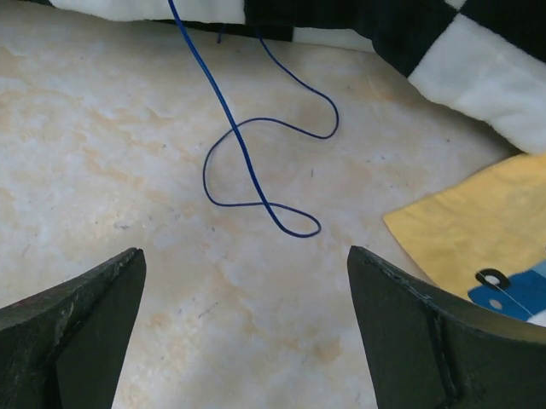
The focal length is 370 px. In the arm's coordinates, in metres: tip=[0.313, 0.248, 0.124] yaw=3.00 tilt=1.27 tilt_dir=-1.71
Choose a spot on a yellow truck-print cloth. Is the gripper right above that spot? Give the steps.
Yellow truck-print cloth: pixel (508, 238)
Where the gripper would land: (248, 299)
Gap right in the image ≈ 0.172 m
Gap up in the image ≈ 0.037 m
Image right, in the arm's axes = (cos(yaw), sin(yaw)) = (cos(3.00), sin(3.00)) = (-0.990, 0.141)
Image up, in the arm's axes = (-sin(yaw), cos(yaw)) = (-0.141, -0.990)
Move = gap right · image right + gap up · image up = 0.172 · (-0.990, 0.141) + 0.037 · (-0.141, -0.990) = (-0.175, -0.012) m
Target = tip + move = (0.313, 0.248) + (-0.175, -0.012) = (0.138, 0.236) m
Distance to move = √((-0.175)² + (-0.012)²) = 0.175 m
Lined up (within 0.02 m)? 0.175 ≥ 0.02, so no
